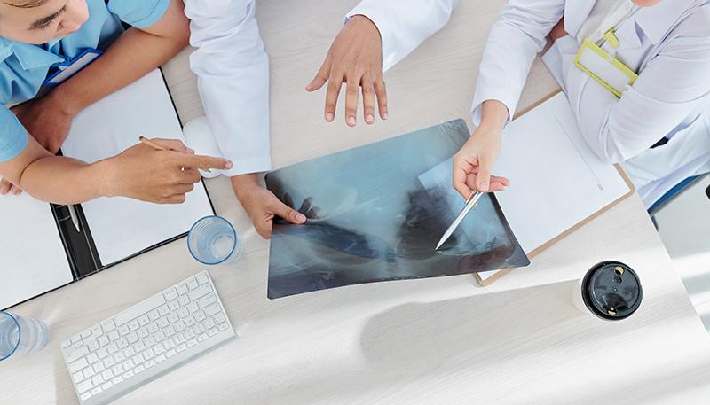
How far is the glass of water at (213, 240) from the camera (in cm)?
89.5
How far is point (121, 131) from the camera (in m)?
0.95
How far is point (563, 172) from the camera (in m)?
0.89
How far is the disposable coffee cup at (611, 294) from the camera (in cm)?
78.9
